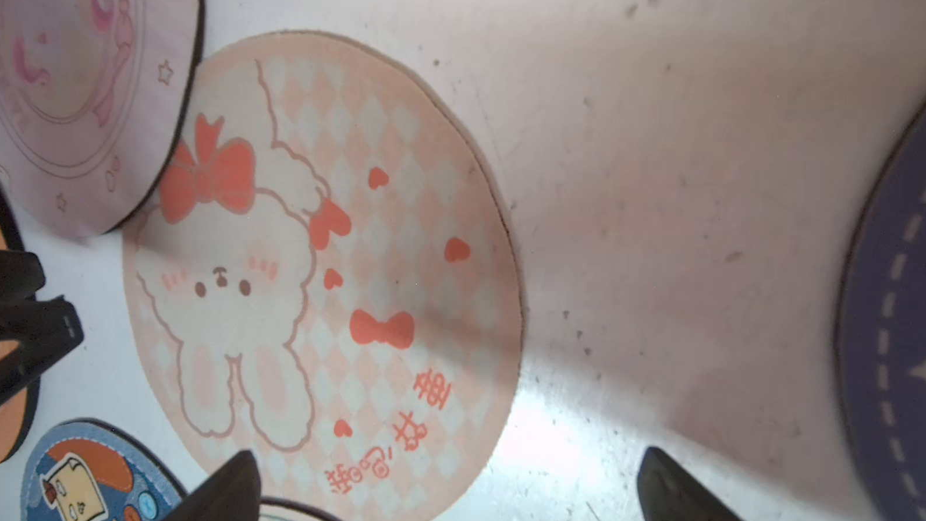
**Question:** which way would the bunny coaster @ 321,272 have to go, left or right, to be in the middle of the frame horizontally?
1) left
2) right
**Answer:** 2) right

**Question:** Compared with the blue cartoon coaster @ 96,490, is the bunny coaster @ 321,272 further right or left in the photo?
1) left
2) right
**Answer:** 2) right

**Question:** To place the bunny coaster @ 321,272 at the blue cartoon coaster @ 96,490, would a person move it down or up in the picture?
1) down
2) up
**Answer:** 1) down

